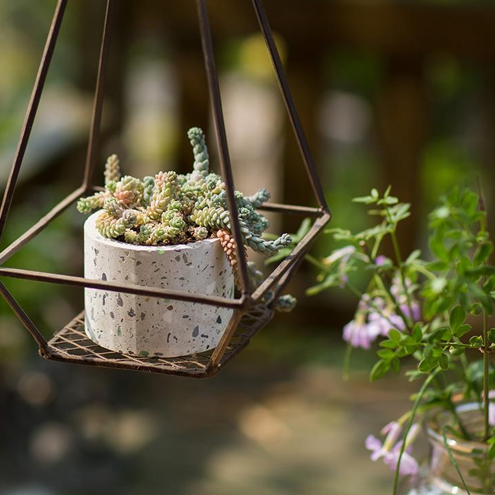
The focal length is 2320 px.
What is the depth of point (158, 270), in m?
1.44
